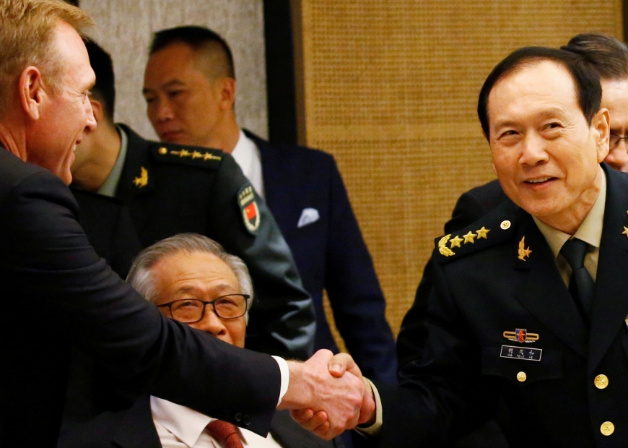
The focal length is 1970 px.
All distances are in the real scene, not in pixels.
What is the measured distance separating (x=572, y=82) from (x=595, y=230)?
1.01 feet

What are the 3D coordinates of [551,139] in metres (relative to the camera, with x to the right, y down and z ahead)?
(0.48, -0.17, 3.94)

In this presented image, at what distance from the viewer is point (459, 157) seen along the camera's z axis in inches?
304

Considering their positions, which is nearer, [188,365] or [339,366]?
[188,365]

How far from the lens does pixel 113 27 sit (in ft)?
23.4

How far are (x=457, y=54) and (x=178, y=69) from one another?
144 centimetres

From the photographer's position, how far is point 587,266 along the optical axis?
4.02 m

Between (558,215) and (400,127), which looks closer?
(558,215)

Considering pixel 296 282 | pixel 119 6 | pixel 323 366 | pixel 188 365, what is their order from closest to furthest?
1. pixel 188 365
2. pixel 323 366
3. pixel 296 282
4. pixel 119 6

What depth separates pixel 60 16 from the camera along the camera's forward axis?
3.76 metres

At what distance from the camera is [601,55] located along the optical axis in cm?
519

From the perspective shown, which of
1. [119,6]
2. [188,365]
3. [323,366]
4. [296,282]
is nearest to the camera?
[188,365]

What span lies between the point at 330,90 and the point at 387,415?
126 inches

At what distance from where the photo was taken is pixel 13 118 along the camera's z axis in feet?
11.7

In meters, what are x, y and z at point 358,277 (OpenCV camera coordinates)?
(0.14, 0.17, 6.37)

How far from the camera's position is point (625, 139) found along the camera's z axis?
5091mm

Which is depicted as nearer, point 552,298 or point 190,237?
point 552,298

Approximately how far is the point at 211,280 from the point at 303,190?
4.99 feet

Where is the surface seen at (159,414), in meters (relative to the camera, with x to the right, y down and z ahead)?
(-0.36, 0.45, 4.63)

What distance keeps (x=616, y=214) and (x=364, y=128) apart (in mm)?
3540

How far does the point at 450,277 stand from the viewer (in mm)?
4258

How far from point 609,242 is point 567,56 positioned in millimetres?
441

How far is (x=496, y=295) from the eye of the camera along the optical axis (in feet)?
13.4
